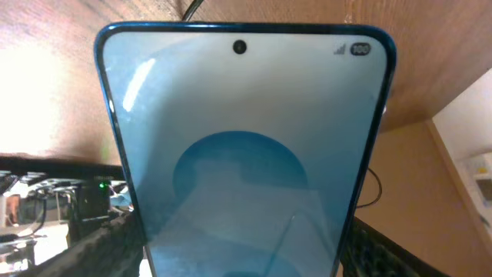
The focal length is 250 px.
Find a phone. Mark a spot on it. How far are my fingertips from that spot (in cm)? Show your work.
Where the fingertips would meet: pixel (244, 227), depth ≈ 9.5 cm
Phone: pixel (244, 102), depth ≈ 6.6 cm
Ahead = object depth - fingertip depth = 6.6 - 9.5 = -2.9 cm
Right of the fingertips ≈ 0.0 cm
Down from the fingertips ≈ -4.3 cm
Straight-line distance = √(ahead² + right² + down²) = √((-2.9)² + 0.0² + (-4.3)²) = 5.2 cm
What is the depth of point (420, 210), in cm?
72.2
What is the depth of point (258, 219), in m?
0.085
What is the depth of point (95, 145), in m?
0.385
